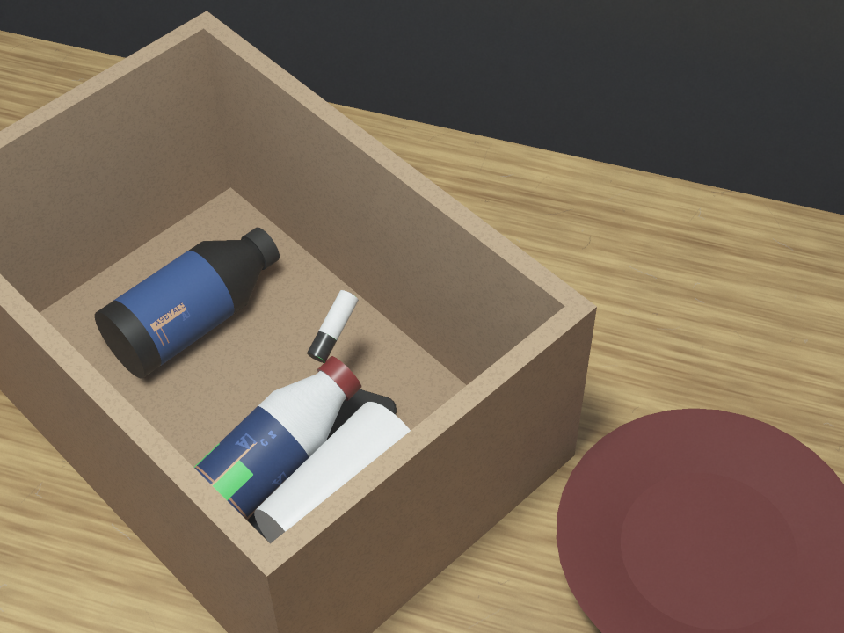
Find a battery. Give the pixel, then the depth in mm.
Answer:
(332, 326), 940 mm

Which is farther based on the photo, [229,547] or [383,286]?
[383,286]

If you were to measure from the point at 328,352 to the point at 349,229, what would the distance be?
11.1 centimetres

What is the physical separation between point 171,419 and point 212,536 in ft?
0.763

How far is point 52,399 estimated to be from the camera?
2.917 feet

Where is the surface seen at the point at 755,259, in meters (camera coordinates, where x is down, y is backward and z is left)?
(-0.044, -1.083, -0.261)

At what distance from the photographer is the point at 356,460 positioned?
0.890 metres

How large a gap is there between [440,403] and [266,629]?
25.1 centimetres

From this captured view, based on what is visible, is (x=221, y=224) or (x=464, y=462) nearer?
(x=464, y=462)

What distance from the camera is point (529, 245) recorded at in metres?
1.093

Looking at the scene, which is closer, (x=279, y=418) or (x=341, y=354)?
(x=279, y=418)

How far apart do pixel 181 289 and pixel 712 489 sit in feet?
1.308

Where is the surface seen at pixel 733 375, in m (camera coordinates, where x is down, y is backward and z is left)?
(0.043, -1.015, -0.228)

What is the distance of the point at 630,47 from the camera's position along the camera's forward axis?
48.22 inches

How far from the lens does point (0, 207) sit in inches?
37.69

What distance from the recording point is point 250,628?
0.836 metres

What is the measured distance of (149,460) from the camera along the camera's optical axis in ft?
2.566

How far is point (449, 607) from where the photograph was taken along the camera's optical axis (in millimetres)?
904
